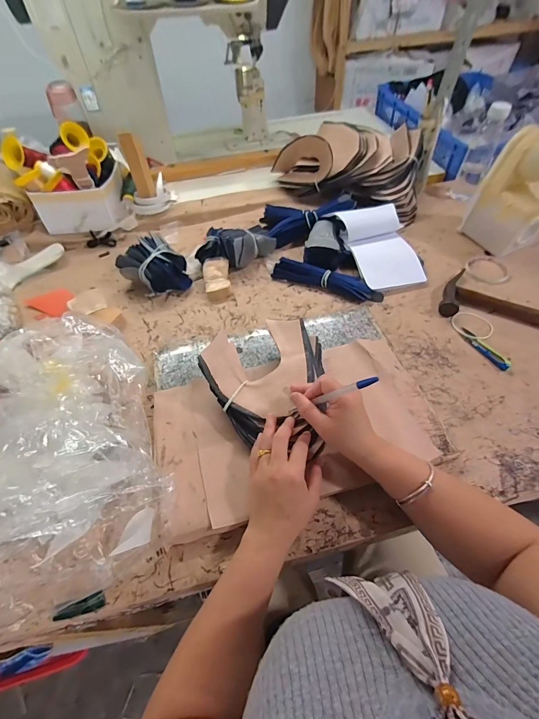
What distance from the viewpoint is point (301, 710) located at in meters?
0.205

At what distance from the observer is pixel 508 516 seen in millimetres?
353

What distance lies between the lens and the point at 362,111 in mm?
1124

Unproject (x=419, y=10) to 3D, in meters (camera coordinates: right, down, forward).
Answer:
(0.771, -1.799, 1.700)

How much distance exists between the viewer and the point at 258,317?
0.636 meters

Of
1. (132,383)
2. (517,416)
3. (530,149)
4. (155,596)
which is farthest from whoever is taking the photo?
(530,149)

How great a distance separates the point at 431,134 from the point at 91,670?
1638mm

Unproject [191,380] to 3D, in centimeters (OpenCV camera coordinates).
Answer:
(-12.5, 3.4, 53.2)

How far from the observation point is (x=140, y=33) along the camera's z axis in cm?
74.5

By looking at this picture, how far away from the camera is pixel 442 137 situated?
940 mm

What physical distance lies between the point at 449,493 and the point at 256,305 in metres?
0.447

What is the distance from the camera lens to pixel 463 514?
14.24 inches

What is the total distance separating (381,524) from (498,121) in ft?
2.850

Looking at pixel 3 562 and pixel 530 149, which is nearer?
pixel 3 562

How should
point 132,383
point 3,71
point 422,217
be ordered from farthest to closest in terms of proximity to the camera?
point 3,71 > point 422,217 > point 132,383

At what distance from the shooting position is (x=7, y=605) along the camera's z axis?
0.367 metres

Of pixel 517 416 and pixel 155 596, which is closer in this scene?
pixel 155 596

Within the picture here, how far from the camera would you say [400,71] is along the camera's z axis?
5.761ft

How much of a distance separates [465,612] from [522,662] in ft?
0.148

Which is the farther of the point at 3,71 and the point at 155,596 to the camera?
the point at 3,71

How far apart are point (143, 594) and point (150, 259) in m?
0.541

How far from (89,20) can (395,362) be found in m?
0.959

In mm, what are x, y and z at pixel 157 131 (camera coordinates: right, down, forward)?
(-301, -610, 883)
